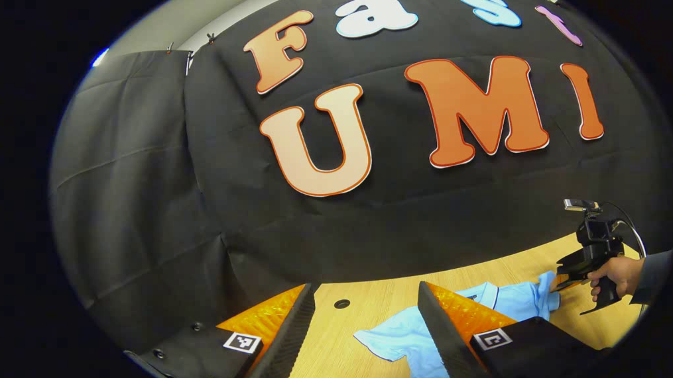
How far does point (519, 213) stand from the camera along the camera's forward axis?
442 mm

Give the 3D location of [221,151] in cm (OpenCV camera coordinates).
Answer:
(-44.3, -16.6, 71.3)

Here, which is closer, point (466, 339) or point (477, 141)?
point (466, 339)

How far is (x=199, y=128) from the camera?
0.715m

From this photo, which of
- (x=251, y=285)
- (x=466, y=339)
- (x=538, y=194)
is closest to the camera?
(x=466, y=339)

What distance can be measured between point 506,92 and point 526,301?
0.603 meters

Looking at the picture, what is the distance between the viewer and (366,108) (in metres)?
0.516

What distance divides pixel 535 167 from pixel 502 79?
286 millimetres

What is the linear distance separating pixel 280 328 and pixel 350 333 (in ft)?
1.585

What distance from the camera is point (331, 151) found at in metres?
0.582

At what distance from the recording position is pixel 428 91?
0.443m

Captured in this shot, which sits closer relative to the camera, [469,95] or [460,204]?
[469,95]

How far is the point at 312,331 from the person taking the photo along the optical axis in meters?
0.465

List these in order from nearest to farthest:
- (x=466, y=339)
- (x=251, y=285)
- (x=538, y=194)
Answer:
(x=466, y=339)
(x=538, y=194)
(x=251, y=285)

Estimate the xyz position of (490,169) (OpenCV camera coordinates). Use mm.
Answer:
(398, -64, 447)

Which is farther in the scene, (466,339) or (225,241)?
(225,241)

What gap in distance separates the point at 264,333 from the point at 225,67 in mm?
975

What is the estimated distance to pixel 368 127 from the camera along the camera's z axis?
0.527 meters

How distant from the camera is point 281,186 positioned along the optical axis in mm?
689

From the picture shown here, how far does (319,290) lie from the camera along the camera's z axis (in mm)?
699

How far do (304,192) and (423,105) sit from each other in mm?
441

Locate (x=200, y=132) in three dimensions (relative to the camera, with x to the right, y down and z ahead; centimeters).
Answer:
(-56.7, -27.0, 71.5)

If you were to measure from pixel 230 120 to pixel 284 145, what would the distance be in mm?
290
